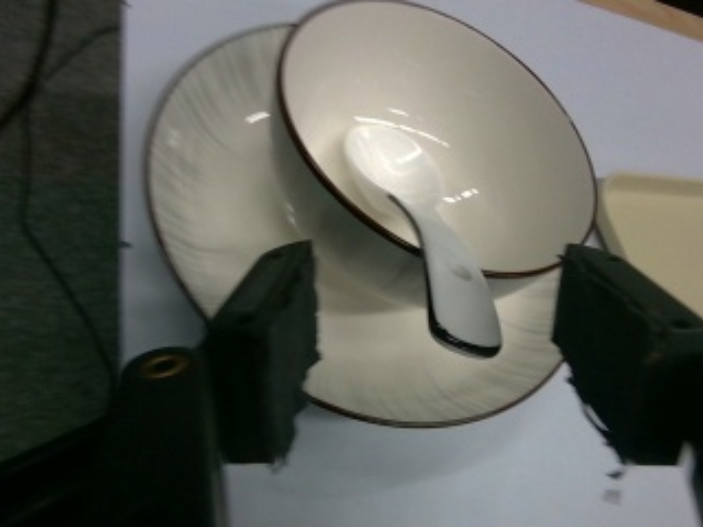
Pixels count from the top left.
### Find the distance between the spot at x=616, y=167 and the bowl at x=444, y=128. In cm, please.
Approximately 17.7 cm.

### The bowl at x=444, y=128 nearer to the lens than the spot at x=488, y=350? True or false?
false

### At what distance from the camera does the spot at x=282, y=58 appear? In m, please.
Somewhere near 0.144 m.

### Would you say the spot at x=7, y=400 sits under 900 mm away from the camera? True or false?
true

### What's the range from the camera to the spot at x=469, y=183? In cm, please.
19.5 cm or so.

